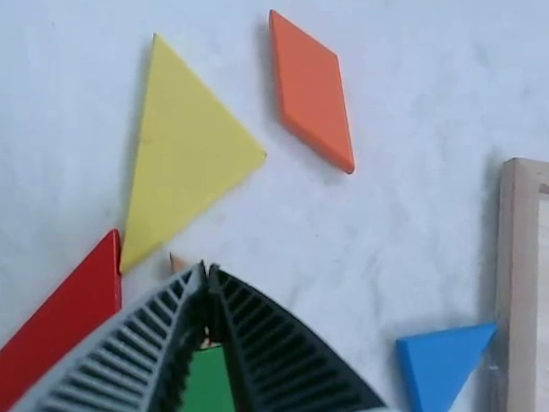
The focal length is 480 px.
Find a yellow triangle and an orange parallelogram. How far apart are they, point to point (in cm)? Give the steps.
Yellow triangle: at (180, 152), depth ≈ 16.8 cm
Orange parallelogram: at (309, 90), depth ≈ 17.8 cm
Gap across the image ≈ 5.3 cm
Depth gap = 17.8 − 16.8 = 1.0 cm
Total distance = √(gap across the image² + depth gap²) = √(5.3² + 1.0²) = 5.4 cm
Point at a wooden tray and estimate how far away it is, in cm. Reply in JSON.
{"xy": [529, 292], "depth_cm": 16.5}
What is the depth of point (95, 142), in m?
0.177
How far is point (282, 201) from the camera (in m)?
0.173
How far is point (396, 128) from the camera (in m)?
0.182
